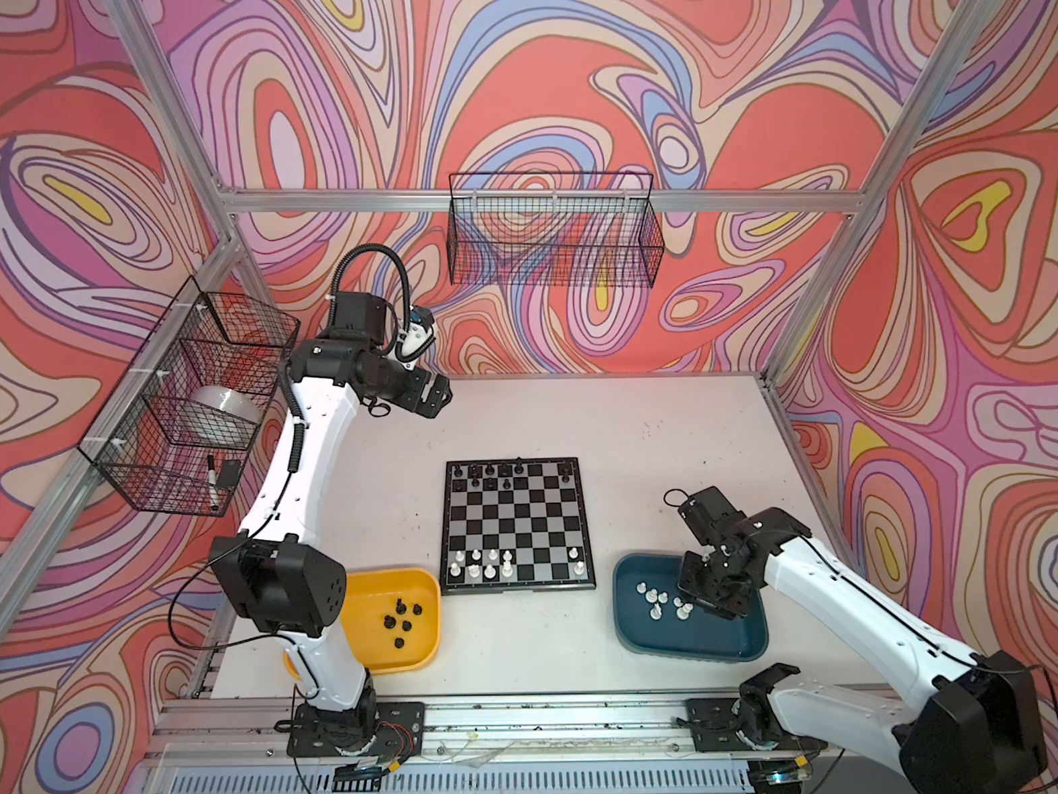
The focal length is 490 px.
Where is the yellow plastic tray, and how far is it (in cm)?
(393, 617), 85.0 cm
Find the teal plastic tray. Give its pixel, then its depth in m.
(651, 621), 0.857 m
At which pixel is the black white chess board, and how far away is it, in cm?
(510, 525), 95.6 cm
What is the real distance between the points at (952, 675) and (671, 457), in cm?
67.9
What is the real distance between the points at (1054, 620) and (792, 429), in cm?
63.3
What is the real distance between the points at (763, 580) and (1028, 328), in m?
0.494
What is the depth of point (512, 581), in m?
0.883
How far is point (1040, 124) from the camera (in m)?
0.633
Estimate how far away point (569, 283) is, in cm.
110.0
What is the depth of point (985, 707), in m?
0.444
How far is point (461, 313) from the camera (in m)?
1.134
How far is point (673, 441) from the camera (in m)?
1.120
